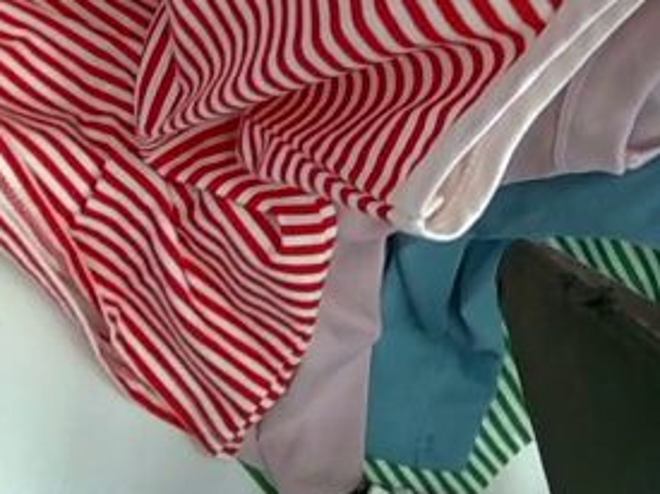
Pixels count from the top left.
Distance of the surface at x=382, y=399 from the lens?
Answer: 0.520 m.
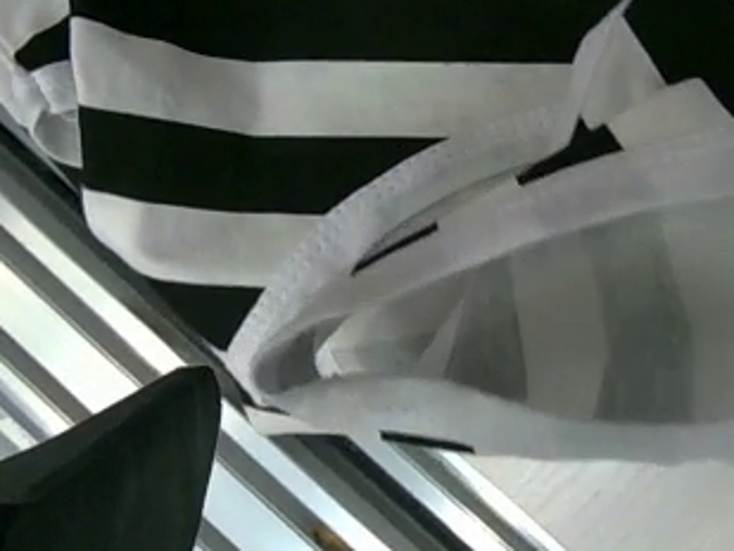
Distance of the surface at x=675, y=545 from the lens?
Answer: 0.261 m.
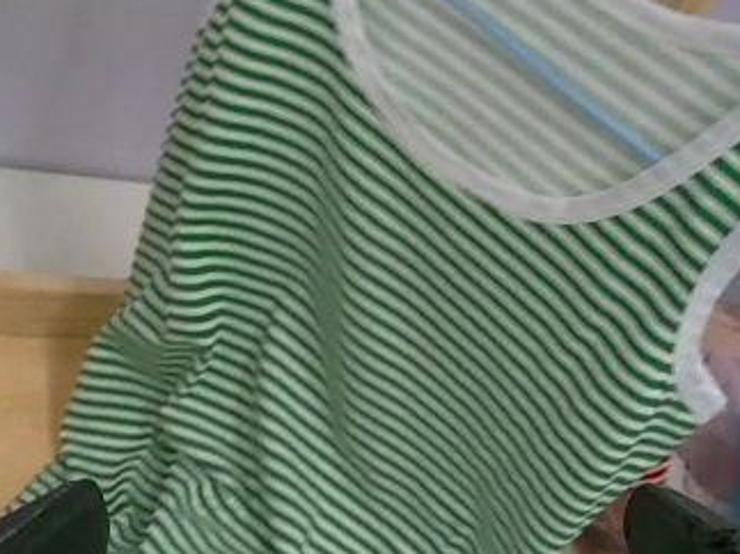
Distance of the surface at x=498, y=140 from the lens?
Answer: 0.418 m.
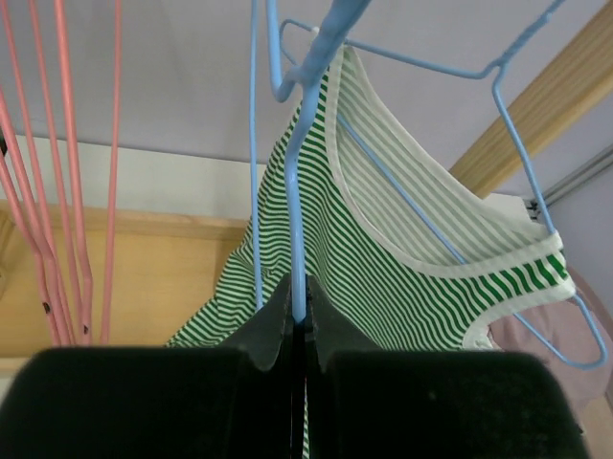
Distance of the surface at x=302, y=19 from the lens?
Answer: 0.499 m.
